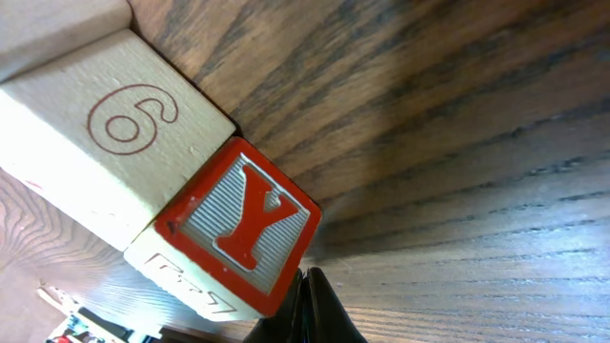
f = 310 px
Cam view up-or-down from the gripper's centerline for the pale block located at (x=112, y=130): Up
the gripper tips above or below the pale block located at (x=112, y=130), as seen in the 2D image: Below
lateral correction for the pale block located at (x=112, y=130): Left
